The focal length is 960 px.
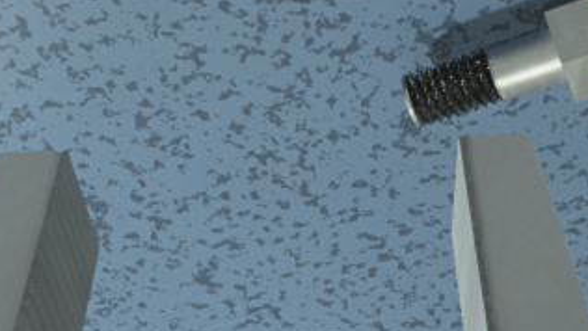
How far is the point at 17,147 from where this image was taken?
146 millimetres

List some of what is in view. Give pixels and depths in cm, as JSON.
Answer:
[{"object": "bolt", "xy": [529, 62], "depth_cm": 12.0}]

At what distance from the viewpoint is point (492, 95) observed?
0.407 ft

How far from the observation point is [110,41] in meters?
0.131

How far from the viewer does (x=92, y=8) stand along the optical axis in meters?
0.127

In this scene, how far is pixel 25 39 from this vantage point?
0.429ft
